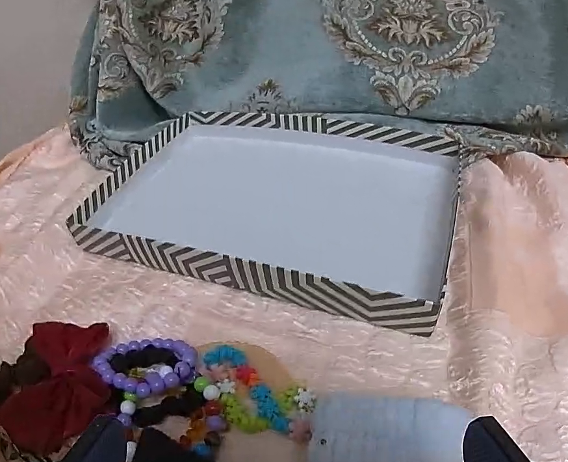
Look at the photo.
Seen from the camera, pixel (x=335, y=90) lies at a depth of 18.2 inches.
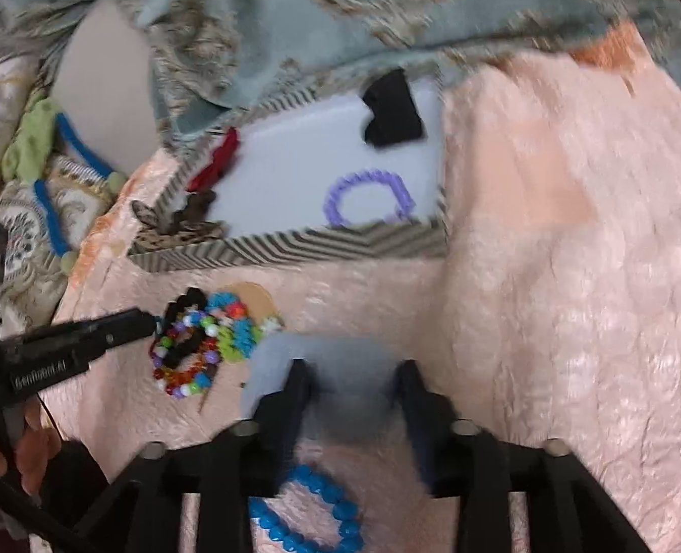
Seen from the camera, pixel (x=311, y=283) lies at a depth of 8.0 inches.
